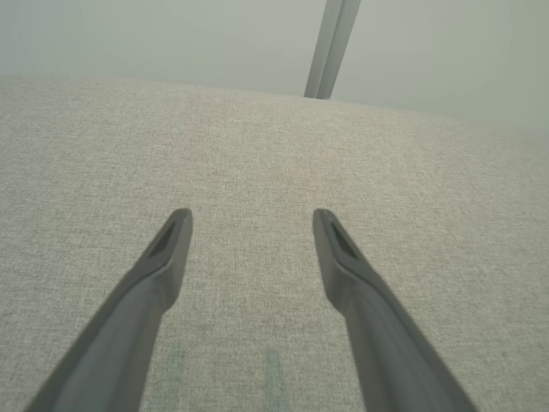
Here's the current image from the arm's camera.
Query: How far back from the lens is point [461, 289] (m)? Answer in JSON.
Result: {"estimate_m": 0.200}
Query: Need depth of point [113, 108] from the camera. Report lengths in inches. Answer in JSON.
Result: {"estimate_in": 11.0}
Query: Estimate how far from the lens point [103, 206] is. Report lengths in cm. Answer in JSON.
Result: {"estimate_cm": 18.9}
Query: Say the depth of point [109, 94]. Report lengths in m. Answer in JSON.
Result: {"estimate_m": 0.303}
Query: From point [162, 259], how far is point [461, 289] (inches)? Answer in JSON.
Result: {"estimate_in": 7.6}
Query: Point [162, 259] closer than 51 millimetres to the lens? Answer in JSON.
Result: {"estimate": false}
